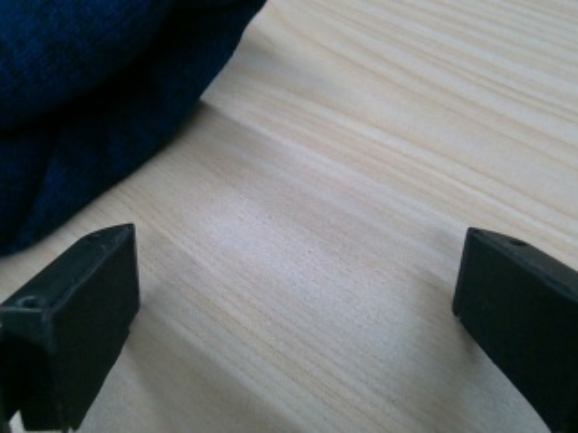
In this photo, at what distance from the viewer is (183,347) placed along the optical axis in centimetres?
9.6

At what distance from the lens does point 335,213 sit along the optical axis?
0.387 ft

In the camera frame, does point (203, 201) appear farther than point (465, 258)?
Yes

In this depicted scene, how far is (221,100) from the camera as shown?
0.14m

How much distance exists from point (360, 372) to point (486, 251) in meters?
0.04

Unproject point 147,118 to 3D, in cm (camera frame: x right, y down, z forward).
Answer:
(-4.7, -3.3, 12.6)

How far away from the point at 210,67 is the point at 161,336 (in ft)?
0.28

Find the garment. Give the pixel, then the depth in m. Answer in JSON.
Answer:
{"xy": [11, 89], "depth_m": 0.094}

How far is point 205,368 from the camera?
94 millimetres

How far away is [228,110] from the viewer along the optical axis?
13.4 centimetres

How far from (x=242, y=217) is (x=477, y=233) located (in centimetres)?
6.1

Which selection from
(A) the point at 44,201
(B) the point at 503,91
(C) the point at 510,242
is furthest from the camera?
(B) the point at 503,91

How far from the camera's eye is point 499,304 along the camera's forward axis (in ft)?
0.26

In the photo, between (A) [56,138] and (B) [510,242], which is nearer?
(B) [510,242]

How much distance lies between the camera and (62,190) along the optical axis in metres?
0.11

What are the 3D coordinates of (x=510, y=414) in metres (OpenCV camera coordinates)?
(0.051, 0.046, 0.095)

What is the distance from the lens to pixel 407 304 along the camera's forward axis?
106 mm
